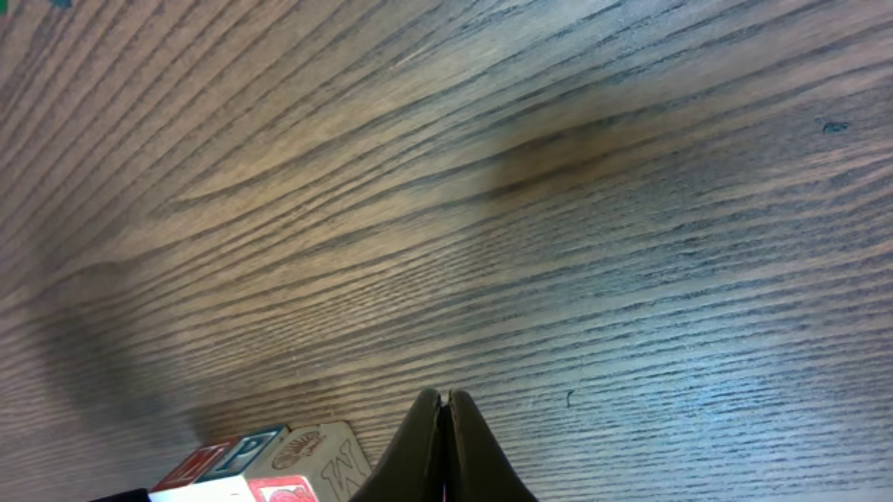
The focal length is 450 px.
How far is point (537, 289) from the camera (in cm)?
14.0
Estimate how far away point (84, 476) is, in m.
0.263
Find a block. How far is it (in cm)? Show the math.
Position in the image: (314, 472)
Opposite edges: (260, 462), (367, 462)
Span in the image = 367 - 260 = 107 px
Real span ≈ 4.1 cm
Depth = focal length * real span / span in the image = 450 * 4.1 / 107 = 17.2 cm
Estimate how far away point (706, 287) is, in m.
0.124
